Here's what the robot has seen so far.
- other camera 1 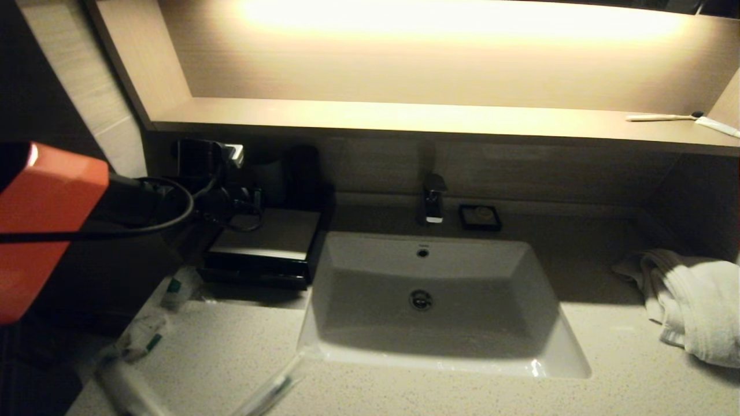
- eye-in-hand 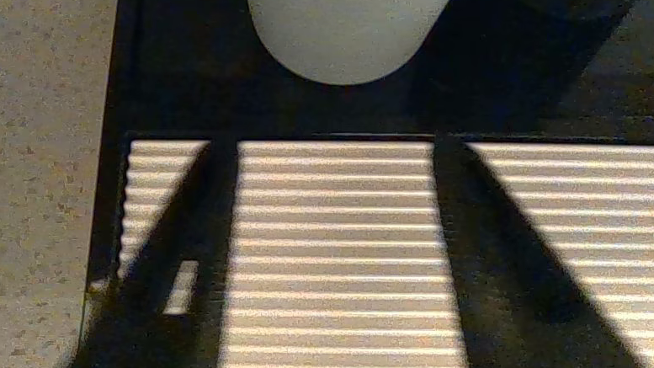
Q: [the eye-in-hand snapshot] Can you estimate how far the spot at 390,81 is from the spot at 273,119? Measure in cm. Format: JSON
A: {"result_cm": 4.2}
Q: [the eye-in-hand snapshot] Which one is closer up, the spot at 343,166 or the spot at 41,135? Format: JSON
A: {"result": "spot at 343,166"}
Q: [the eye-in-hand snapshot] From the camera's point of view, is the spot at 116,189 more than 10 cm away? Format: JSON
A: {"result": true}
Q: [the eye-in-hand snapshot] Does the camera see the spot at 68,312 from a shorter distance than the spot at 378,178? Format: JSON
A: {"result": false}
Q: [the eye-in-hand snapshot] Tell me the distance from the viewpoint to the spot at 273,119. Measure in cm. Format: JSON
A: {"result_cm": 18.1}
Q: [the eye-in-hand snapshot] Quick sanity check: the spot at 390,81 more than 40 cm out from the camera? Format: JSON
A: {"result": false}
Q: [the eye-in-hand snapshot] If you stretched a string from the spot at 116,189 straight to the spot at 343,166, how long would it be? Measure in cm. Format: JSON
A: {"result_cm": 7.4}
